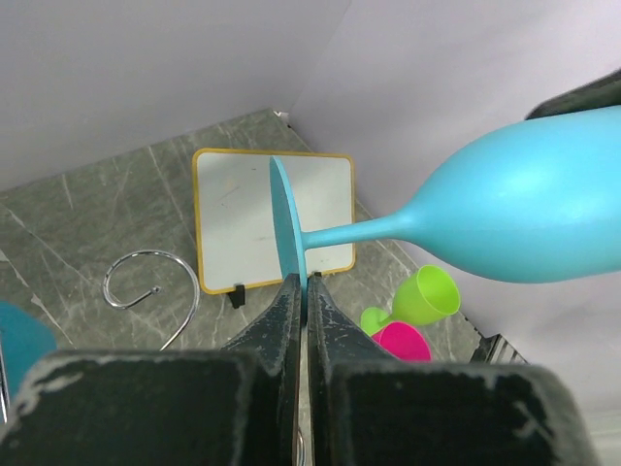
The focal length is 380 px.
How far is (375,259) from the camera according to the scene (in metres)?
0.79

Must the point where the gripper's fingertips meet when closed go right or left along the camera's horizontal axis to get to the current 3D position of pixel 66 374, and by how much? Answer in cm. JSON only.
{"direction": "left", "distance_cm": 2.3}

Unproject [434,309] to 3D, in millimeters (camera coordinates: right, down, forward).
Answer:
(182, 107, 554)

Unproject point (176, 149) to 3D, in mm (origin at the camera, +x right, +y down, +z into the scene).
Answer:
(-246, -159, 698)

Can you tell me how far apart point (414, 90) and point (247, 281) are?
0.47m

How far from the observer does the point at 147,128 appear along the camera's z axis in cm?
63.5

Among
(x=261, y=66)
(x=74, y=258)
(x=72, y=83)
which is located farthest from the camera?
(x=261, y=66)

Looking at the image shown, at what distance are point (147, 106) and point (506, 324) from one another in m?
0.83

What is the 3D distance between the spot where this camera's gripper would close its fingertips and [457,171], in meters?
0.08

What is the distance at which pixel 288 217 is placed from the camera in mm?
152

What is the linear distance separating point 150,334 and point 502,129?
1.609ft

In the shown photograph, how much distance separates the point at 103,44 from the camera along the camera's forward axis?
0.45 m

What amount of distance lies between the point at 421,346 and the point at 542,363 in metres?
0.48

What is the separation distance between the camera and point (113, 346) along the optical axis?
1.587 ft

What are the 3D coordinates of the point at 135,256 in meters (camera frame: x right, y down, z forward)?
(-0.257, 0.031, 0.559)

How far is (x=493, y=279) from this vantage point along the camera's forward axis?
171mm

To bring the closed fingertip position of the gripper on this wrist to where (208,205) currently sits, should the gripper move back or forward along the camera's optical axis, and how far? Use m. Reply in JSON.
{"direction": "forward", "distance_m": 0.393}

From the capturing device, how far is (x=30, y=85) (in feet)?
1.41

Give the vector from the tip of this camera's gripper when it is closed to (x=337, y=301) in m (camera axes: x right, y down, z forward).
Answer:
(0.049, 0.100, 0.537)

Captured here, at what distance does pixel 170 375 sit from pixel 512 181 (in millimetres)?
155

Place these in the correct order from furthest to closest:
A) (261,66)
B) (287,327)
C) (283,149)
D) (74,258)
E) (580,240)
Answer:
(283,149), (261,66), (74,258), (580,240), (287,327)

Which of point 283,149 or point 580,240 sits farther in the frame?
point 283,149

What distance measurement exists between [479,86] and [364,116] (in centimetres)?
23.9

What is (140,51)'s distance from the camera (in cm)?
49.6

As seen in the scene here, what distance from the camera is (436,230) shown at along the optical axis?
0.540ft

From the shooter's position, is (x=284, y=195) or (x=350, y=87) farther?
(x=350, y=87)

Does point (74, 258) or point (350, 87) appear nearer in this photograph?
point (74, 258)
